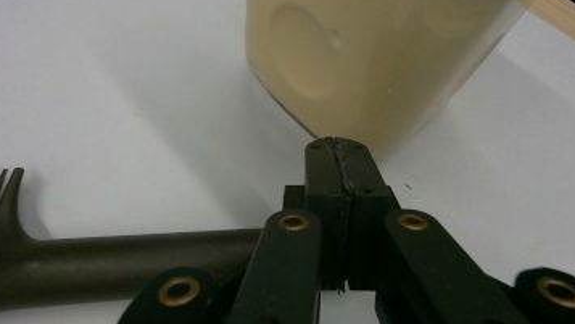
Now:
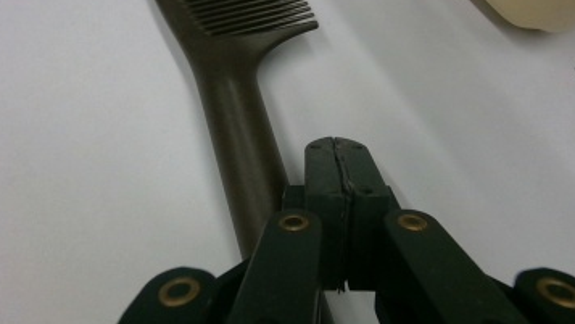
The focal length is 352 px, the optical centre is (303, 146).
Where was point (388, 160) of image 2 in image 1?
hidden
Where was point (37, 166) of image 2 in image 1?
out of view
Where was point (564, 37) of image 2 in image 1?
[392, 158]
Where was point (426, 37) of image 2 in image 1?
[268, 173]
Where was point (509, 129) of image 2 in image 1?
hidden
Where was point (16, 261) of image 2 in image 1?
out of view
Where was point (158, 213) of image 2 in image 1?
out of view
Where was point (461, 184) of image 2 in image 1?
hidden
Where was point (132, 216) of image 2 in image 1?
out of view
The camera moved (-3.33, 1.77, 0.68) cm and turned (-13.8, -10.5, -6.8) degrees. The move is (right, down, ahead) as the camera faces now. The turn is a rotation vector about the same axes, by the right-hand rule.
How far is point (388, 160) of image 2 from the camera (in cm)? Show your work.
Same point in image 1: hidden, so can't triangulate
Depth ≈ 11.6 cm
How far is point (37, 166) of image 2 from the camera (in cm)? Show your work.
Same point in image 1: out of view, so can't triangulate
Depth ≈ 11.1 cm
